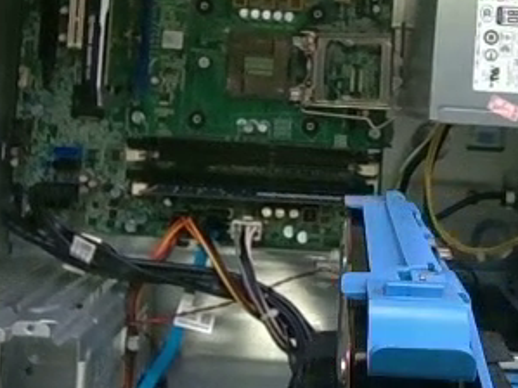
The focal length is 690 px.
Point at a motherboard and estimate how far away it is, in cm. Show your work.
Position in the image: (210, 61)
Endpoints: (21, 41), (394, 72)
Apparent size = √((394 − 21)² + (72 − 41)²) = 374 px
Real size ≈ 24.6 cm
Distance = focal length × real size / apparent size = 690 × 24.6 / 374 = 45.4 cm
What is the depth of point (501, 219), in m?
0.471
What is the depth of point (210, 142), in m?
0.450
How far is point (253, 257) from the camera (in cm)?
45.8
